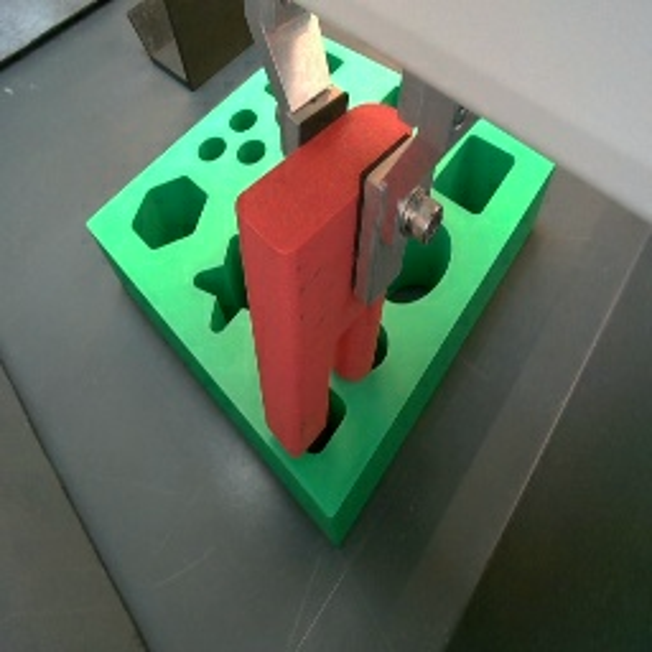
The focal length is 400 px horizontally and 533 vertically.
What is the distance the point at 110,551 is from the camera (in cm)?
23.0

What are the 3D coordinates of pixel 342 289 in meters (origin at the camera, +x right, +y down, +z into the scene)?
(0.008, -0.010, 0.136)

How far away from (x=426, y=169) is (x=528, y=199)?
16.9cm

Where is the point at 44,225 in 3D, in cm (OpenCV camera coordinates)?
(-24.7, -7.0, 35.7)

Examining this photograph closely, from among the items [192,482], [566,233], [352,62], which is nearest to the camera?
[192,482]

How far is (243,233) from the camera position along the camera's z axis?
118 mm

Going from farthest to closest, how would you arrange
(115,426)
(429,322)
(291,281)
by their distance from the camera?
1. (115,426)
2. (429,322)
3. (291,281)

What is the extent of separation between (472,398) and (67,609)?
237 millimetres

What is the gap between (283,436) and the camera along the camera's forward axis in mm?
178

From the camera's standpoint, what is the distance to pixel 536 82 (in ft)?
0.200

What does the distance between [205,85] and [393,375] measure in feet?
1.145

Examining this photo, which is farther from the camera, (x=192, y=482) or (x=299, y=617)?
(x=192, y=482)

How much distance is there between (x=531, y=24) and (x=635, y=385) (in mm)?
182

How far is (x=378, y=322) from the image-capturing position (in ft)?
0.591

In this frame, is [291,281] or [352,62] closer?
[291,281]

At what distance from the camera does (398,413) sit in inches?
7.75

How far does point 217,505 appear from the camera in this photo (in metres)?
0.235

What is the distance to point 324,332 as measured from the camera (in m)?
0.141

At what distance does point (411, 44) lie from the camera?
73 mm

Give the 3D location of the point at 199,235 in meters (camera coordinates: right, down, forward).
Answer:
(-0.077, -0.046, 0.261)

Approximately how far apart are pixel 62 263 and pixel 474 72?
0.361m

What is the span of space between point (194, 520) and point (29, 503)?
0.301 ft

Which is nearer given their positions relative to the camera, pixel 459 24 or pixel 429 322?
pixel 459 24
